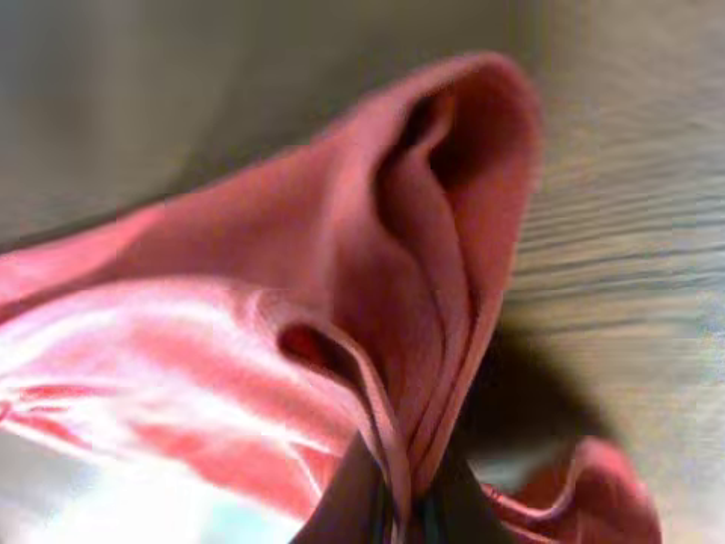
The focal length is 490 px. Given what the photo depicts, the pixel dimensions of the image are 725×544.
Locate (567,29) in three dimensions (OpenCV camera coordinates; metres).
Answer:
(0.046, -0.055, 0.106)

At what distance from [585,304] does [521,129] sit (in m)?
0.051

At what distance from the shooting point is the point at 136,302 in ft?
0.814

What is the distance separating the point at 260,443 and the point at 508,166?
0.188 m

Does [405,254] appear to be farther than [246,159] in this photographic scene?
No

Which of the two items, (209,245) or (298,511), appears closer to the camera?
(209,245)

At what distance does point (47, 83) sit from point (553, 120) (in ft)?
0.729

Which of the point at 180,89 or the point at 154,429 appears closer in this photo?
the point at 180,89

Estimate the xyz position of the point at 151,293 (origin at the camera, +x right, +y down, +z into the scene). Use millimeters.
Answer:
(-99, 10, 239)

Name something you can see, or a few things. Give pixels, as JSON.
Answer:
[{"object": "shirt", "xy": [375, 272]}]

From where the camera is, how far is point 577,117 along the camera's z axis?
0.113 metres

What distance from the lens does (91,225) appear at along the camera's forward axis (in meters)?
0.258

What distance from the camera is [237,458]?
0.876ft

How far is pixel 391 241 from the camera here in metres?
0.150

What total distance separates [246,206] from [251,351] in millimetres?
66

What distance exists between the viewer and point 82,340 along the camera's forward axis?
28.6 cm

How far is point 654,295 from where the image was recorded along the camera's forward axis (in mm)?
119

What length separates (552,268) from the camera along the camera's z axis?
0.431ft
